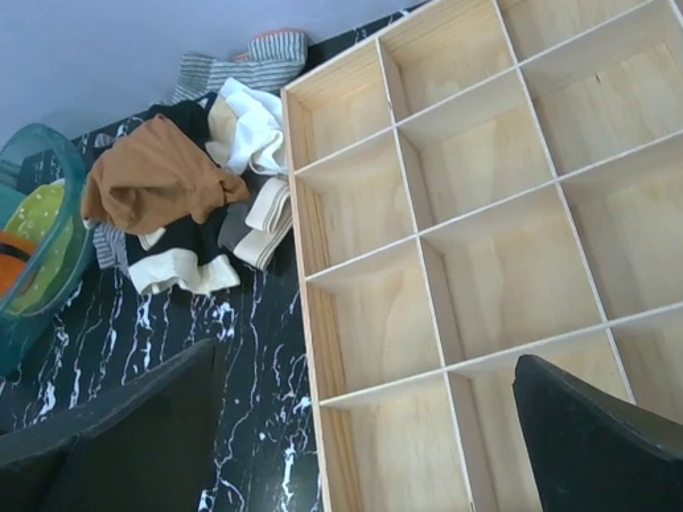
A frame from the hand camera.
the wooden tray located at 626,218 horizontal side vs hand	Right.
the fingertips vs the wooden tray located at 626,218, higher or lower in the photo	Lower.
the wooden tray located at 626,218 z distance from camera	0.376 m.
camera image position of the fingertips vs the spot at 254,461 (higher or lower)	Higher.
